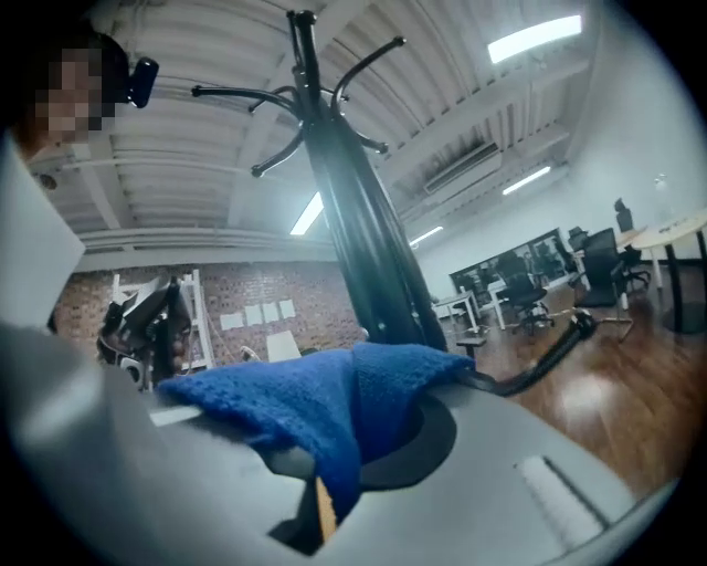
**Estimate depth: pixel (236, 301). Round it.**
Approximately 218 cm.

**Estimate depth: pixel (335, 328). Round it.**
Approximately 321 cm.

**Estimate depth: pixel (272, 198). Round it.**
Approximately 215 cm.

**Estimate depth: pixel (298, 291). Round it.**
Approximately 296 cm.

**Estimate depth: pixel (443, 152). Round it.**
Approximately 208 cm.

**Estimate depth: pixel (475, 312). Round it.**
Approximately 376 cm.

